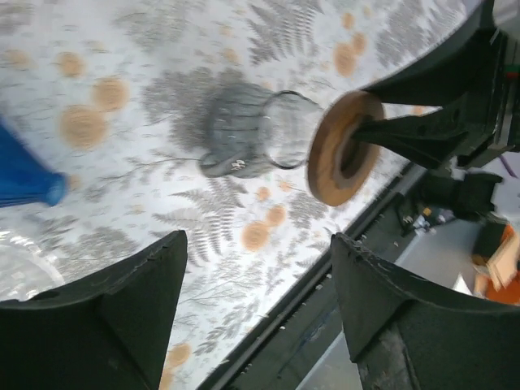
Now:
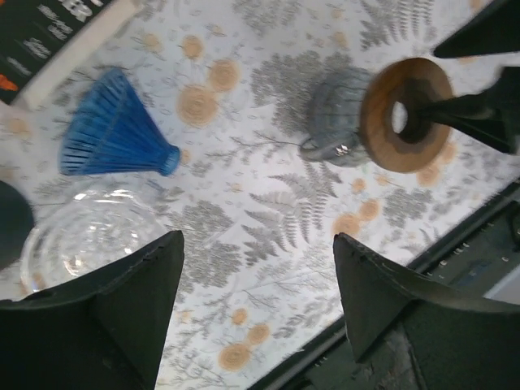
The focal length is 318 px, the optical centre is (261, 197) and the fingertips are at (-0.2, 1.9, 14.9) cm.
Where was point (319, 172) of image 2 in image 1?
[224, 185]
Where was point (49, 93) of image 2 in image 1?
out of view
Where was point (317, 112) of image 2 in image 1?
[214, 127]
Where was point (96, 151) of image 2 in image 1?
out of view
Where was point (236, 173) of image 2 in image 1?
[136, 194]
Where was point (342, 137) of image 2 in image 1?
[240, 151]
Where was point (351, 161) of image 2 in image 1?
[251, 172]
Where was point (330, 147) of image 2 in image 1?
[229, 161]
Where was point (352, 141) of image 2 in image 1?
[249, 155]
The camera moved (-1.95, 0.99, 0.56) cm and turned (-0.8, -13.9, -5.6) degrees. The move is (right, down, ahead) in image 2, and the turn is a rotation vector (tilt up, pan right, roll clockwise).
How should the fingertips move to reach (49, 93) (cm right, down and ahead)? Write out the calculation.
In image 1: out of view, so can't triangulate
Estimated depth ≈ 27.4 cm
Right of the camera ≈ -18.5 cm
Down from the camera ≈ -9.2 cm
Offset = (right, down, depth) − fingertips = (-18.5, -9.2, 27.4) − (-0.2, 1.9, 14.9) = (-18.3, -11.1, 12.5) cm
Would closing now pinch that exact spot? no
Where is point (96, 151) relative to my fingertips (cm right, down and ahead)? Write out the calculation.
In image 1: out of view, so can't triangulate
Estimated depth ≈ 23.9 cm
Right of the camera = (x − centre x) × depth ÷ focal length = (96 − 261) × 23.9 ÷ 318 = -12.4 cm
Down from the camera = (y − centre y) × depth ÷ focal length = (151 − 197) × 23.9 ÷ 318 = -3.5 cm
Offset = (right, down, depth) − fingertips = (-12.4, -3.5, 23.9) − (-0.2, 1.9, 14.9) = (-12.2, -5.4, 9.0) cm
Would closing now pinch that exact spot? no
